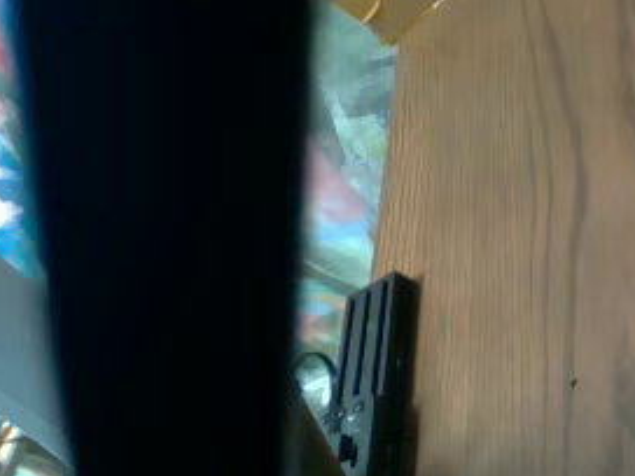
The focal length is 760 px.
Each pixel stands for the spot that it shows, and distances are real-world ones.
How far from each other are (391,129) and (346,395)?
30.6 centimetres

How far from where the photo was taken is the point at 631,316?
1.401 feet

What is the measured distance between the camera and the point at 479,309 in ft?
1.750

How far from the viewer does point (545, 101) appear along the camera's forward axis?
581 millimetres

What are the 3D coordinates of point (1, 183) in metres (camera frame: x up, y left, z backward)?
(0.094, 0.550, -1.253)

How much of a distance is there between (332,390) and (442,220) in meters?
0.159

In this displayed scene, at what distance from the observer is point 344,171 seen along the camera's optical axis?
3.595 ft

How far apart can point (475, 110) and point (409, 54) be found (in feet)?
0.630

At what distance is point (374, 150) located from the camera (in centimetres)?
105.2

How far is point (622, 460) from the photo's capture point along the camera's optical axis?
15.52 inches

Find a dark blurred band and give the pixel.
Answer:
(162,176)

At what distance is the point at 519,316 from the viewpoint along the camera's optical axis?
498 millimetres

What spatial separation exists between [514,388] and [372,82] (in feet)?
1.823

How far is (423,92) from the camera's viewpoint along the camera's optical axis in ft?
2.475

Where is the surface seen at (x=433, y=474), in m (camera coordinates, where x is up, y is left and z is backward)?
(-0.145, -0.068, -0.497)
